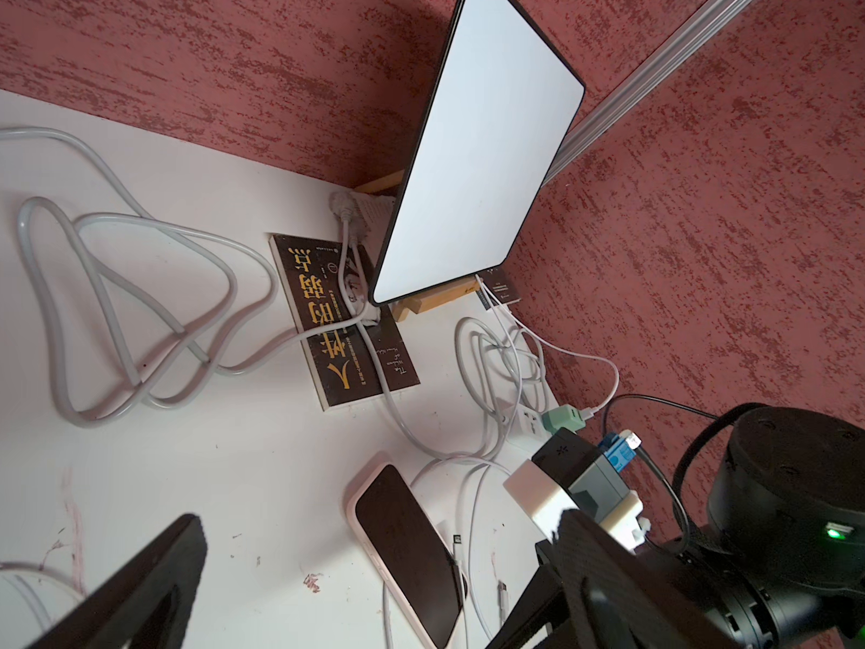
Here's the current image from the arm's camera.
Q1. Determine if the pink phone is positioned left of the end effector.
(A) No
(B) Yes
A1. (A)

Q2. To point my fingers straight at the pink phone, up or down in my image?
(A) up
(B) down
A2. (B)

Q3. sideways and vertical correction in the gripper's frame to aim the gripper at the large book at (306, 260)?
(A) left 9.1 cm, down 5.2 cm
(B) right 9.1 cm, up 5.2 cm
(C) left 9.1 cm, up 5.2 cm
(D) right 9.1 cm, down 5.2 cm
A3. (A)

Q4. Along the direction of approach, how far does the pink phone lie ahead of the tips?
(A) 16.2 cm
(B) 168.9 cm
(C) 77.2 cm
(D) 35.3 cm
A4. (A)

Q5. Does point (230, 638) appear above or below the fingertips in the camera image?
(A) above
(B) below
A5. (B)

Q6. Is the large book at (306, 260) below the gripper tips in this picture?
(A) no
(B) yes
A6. (A)

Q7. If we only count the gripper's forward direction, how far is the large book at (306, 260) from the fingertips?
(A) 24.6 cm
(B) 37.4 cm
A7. (B)

